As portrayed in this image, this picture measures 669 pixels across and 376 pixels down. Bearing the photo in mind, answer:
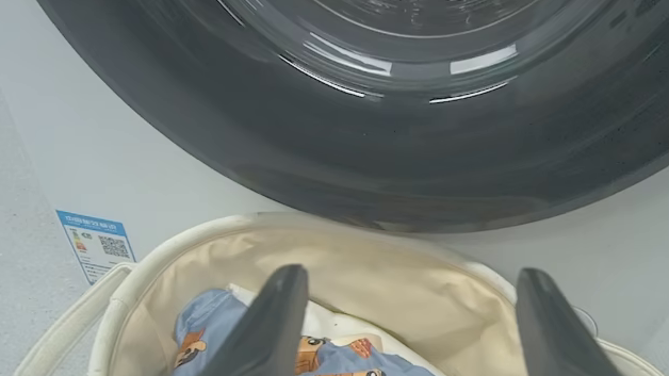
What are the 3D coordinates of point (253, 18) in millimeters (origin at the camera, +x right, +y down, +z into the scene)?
(-54, -114, 380)

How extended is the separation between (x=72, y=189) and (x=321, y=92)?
26.5cm

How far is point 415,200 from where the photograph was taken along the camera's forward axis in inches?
14.64

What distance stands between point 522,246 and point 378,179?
14.4 centimetres

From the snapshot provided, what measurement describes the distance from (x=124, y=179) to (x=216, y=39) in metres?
0.173

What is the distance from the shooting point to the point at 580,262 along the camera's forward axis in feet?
1.375

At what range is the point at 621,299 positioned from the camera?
433 mm

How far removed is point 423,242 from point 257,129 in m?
0.156

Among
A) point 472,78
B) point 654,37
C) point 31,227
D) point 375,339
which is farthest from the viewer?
point 31,227

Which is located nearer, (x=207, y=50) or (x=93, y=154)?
(x=207, y=50)

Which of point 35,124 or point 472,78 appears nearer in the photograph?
point 472,78

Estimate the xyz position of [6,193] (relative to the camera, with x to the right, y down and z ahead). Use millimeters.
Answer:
(-438, 9, 785)

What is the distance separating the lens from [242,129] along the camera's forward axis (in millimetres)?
382

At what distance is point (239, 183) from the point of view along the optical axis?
0.410 m

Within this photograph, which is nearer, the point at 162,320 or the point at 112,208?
the point at 162,320

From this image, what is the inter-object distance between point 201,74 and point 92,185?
188 millimetres

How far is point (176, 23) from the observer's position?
369mm

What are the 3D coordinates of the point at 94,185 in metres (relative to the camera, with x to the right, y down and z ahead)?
(-0.206, -0.001, 0.497)

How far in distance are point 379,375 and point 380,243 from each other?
4.91 inches

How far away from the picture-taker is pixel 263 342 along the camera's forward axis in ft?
0.284

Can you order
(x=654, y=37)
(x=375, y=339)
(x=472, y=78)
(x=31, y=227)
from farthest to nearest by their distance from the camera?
(x=31, y=227) > (x=375, y=339) > (x=472, y=78) > (x=654, y=37)

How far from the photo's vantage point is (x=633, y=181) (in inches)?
12.36

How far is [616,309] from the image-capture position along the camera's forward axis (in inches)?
17.39
